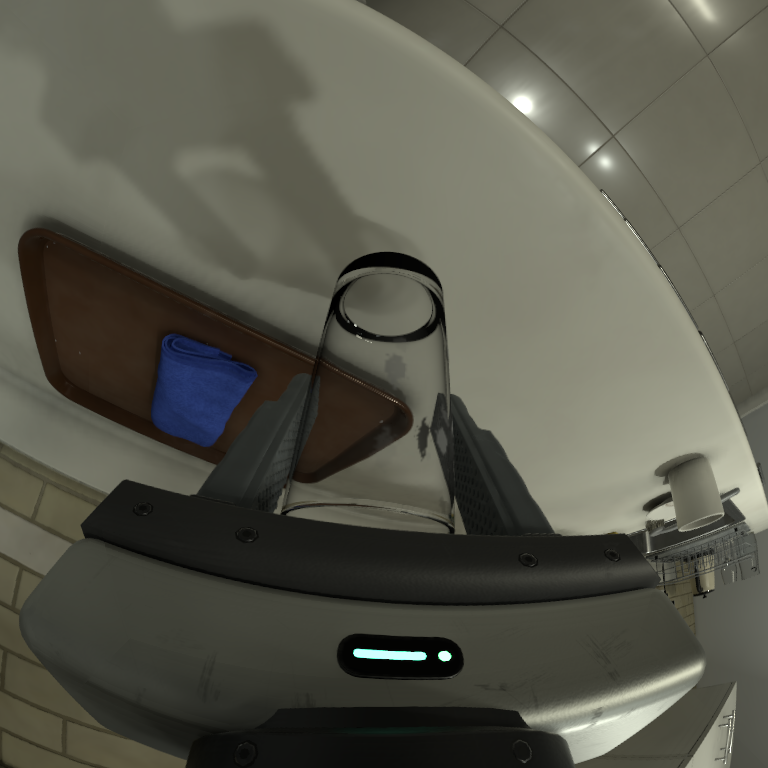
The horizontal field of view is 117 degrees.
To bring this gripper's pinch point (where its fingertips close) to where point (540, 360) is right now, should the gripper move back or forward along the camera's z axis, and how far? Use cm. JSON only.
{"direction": "forward", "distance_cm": 8.4}

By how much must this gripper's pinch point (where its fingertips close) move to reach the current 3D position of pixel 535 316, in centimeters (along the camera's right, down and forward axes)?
(11.4, -6.0, 4.6)

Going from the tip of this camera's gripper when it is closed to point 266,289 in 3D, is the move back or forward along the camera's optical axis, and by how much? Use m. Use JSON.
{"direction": "forward", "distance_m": 0.046}

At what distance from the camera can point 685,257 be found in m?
1.053

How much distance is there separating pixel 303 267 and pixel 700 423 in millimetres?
478

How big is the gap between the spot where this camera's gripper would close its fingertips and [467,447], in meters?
0.073

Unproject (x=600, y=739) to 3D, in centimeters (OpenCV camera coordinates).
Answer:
(4.2, 6.9, 4.1)

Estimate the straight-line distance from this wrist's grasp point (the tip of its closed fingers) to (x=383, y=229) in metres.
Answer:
0.103

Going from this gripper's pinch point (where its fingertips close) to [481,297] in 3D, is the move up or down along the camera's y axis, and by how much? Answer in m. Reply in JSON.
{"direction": "up", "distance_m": 0.070}

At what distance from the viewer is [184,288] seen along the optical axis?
255mm

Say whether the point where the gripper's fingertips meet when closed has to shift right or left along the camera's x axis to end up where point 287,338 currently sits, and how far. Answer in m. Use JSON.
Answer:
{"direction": "left", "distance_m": 0.073}

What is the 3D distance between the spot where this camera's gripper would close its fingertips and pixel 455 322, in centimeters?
9.9

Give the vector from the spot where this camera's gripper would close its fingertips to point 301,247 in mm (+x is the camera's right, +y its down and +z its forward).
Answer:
(-48, -98, 16)

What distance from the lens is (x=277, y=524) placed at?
0.071 metres

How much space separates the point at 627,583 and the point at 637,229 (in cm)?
138.7

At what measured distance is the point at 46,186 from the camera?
0.169 m

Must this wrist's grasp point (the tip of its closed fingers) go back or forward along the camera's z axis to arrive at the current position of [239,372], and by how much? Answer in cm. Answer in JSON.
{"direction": "forward", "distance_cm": 10.6}

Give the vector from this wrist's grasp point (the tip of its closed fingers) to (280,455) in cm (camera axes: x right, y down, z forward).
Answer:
(-3.1, 1.3, -8.4)

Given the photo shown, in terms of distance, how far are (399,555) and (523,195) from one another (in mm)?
194

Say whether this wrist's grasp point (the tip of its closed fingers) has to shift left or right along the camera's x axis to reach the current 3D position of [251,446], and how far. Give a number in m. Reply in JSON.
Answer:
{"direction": "left", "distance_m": 0.040}
